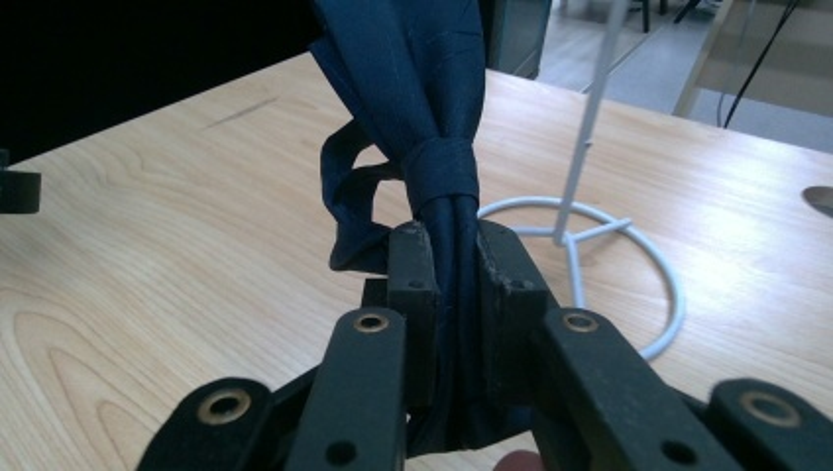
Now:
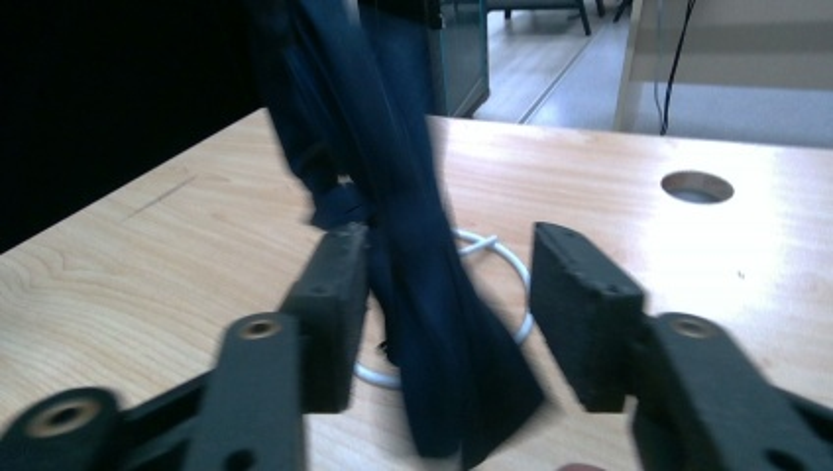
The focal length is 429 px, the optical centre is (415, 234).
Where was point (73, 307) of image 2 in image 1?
[157, 212]
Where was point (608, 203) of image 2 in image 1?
[744, 205]
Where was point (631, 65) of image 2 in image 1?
[701, 70]
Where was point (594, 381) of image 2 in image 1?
on the gripper
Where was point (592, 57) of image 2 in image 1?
[646, 56]
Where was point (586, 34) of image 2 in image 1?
[644, 30]
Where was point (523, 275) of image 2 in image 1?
[664, 266]
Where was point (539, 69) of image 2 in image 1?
[590, 58]
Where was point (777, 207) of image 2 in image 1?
out of view
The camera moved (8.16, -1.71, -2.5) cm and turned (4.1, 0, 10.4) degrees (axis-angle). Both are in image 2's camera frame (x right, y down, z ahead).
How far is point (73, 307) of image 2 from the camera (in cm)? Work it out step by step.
In image 1: (157, 212)
Lens distortion: small
Without the rotation = (157, 212) rotated by (-4.1, 0, -10.4) degrees = (159, 290)
Shift in x = 159 - 73 = 86 px
Pixels from centre = 159 - 415 = -256 px
Depth = (focal length * move right - pixels from centre * move ahead) / shift = (429 * 8.16 - (-256) * (-2.5)) / 86 = (3500.64 - 640) / 86 = 2860.64 / 86 = 33.3 cm
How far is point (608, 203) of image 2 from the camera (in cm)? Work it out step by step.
In image 1: (744, 205)
Lens distortion: small
Without the rotation = (744, 205) rotated by (-4.1, 0, -10.4) degrees = (734, 177)
Shift in x = 734 - 608 = 126 px
Pixels from centre = 734 - 415 = 319 px
Depth = (focal length * move right - pixels from centre * move ahead) / shift = (429 * 8.16 - 319 * (-2.5)) / 126 = (3500.64 - (-797.5)) / 126 = 4298.14 / 126 = 34.1 cm
